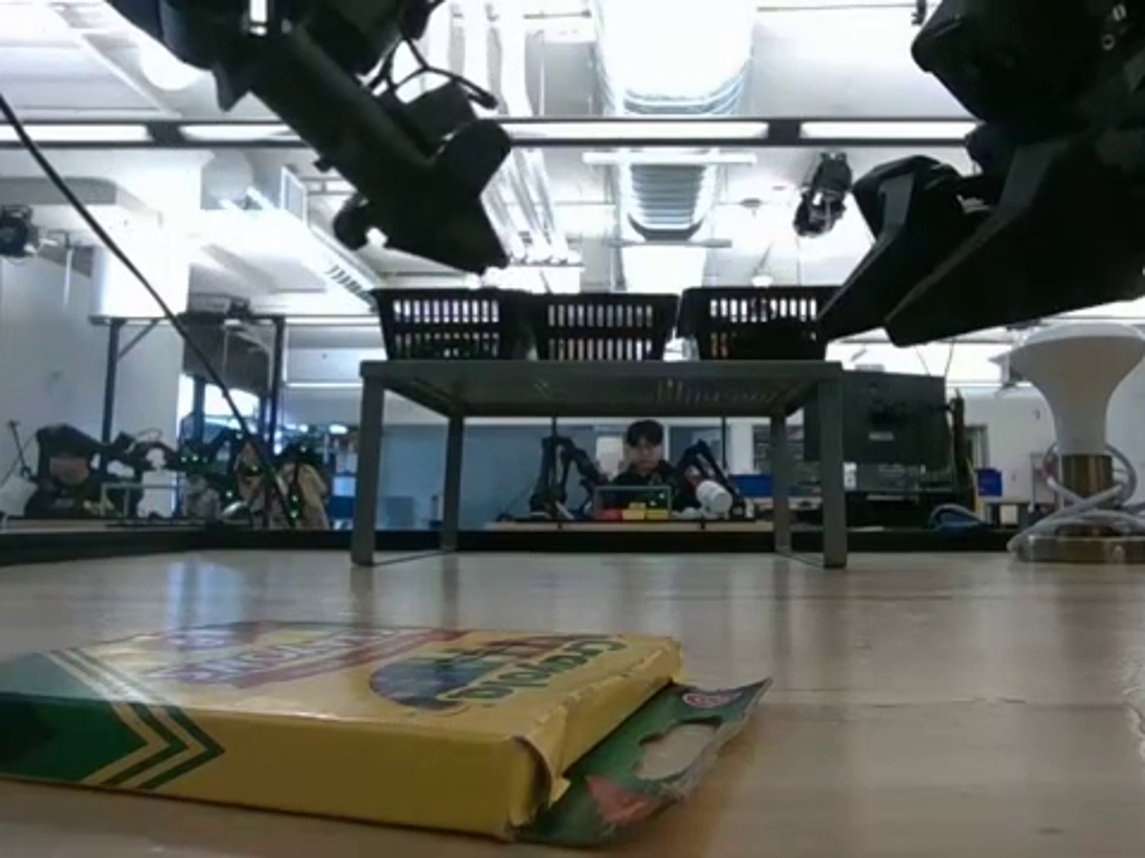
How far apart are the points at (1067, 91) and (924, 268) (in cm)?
7.8
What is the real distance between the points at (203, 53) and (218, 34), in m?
0.024
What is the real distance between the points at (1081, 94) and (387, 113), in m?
0.429
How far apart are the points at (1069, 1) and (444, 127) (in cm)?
42.7
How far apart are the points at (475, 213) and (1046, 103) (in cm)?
39.9
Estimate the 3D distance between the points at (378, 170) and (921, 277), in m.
0.379
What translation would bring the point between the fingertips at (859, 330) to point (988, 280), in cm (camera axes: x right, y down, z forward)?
3.5, -1.3, -2.9
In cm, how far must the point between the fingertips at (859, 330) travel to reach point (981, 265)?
4.7
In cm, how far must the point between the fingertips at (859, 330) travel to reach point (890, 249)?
5.0
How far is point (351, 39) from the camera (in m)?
0.516
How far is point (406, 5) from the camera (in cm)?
53.3
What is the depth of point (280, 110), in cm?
50.2
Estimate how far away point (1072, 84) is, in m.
0.270
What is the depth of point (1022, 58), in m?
0.271
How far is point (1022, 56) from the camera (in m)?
0.270
